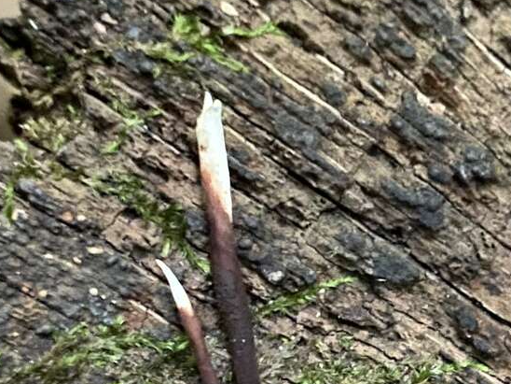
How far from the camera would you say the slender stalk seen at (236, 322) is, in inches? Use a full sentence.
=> The z-distance from the camera to the slender stalk seen at (236, 322) is 6.4 in.
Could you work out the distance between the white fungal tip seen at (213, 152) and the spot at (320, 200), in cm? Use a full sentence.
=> The direct distance between the white fungal tip seen at (213, 152) and the spot at (320, 200) works out to 1.4 cm.
